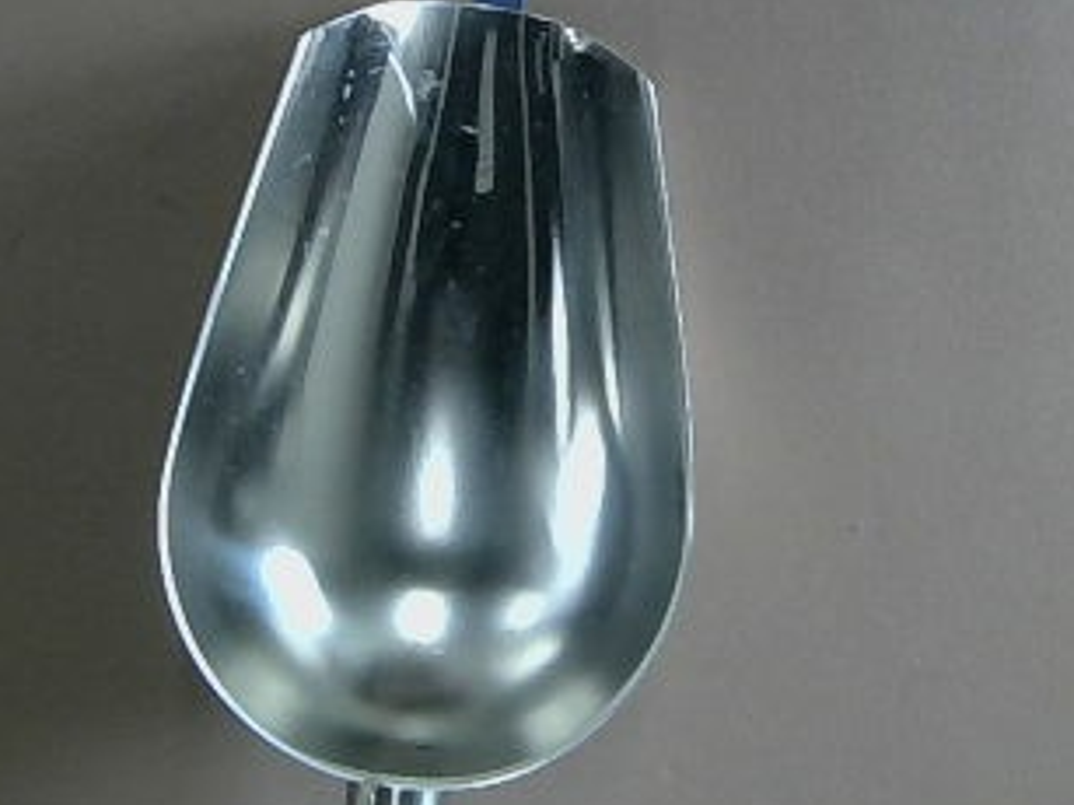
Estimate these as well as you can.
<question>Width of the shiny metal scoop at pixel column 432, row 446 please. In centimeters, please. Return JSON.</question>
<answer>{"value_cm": 9.7}</answer>
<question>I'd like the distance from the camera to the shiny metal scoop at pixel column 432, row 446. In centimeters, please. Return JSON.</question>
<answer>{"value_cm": 29.9}</answer>
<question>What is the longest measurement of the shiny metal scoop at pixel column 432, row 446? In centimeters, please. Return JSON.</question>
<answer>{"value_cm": 14.8}</answer>
